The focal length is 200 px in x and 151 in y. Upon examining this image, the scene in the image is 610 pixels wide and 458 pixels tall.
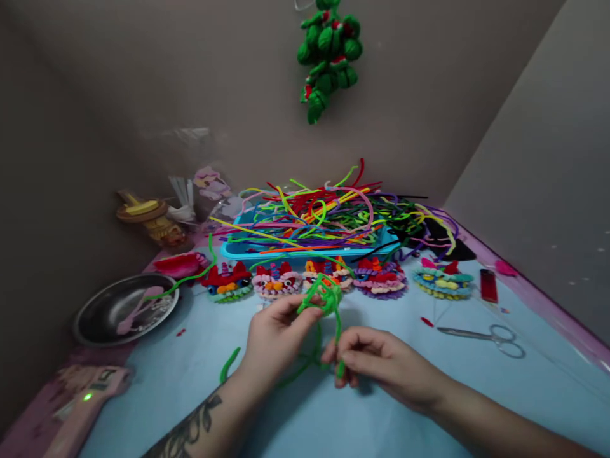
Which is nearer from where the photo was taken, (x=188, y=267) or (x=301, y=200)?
(x=188, y=267)

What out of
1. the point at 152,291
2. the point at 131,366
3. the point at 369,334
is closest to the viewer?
the point at 369,334

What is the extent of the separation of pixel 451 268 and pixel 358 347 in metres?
0.24

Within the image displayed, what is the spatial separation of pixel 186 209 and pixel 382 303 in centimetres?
53.0

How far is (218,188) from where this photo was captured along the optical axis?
0.50 metres

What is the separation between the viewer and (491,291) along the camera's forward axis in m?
0.36

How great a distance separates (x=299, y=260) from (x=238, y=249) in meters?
0.14

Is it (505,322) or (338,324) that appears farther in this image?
(505,322)

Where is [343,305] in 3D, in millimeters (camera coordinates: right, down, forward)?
(68, 178, 353)

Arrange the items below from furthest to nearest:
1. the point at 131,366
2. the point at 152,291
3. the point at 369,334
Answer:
the point at 152,291 → the point at 131,366 → the point at 369,334

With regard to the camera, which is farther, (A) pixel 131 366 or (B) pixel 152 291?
(B) pixel 152 291

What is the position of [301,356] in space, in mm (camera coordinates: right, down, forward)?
(-5, 238, 282)

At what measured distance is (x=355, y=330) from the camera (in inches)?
9.06

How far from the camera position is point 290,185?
1.679 ft

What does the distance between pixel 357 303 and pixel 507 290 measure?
0.27 metres

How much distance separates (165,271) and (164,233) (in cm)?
12.5

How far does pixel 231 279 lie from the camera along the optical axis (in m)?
0.37

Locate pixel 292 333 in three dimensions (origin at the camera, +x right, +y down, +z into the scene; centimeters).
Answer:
(-1.4, 15.2, 21.9)

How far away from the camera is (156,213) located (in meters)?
0.41

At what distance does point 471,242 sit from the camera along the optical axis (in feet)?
1.54

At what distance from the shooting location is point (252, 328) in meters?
0.23

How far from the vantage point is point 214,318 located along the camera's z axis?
349mm

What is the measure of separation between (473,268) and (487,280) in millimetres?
34
